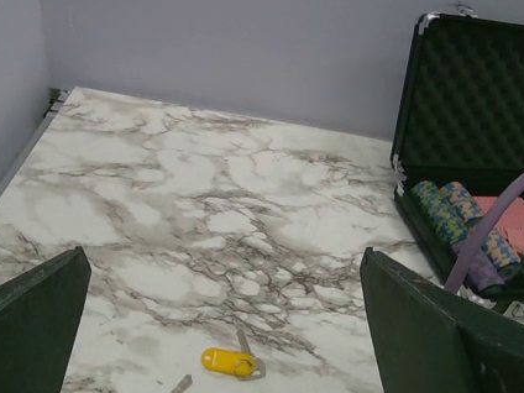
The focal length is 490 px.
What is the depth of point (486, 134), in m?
0.682
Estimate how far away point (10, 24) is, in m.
0.604
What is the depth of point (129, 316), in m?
0.462
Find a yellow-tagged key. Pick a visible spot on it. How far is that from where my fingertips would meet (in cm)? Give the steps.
Where the fingertips would meet: pixel (223, 263), depth ≈ 14.9 cm
Yellow-tagged key: pixel (229, 362), depth ≈ 43.7 cm
Forward = object depth - fingertip depth = 43.7 - 14.9 = 28.8 cm
Right of the fingertips ≈ -0.7 cm
Down from the fingertips ≈ 12.6 cm
Total distance = √(forward² + right² + down²) = √(28.8² + (-0.7)² + 12.6²) = 31.4 cm
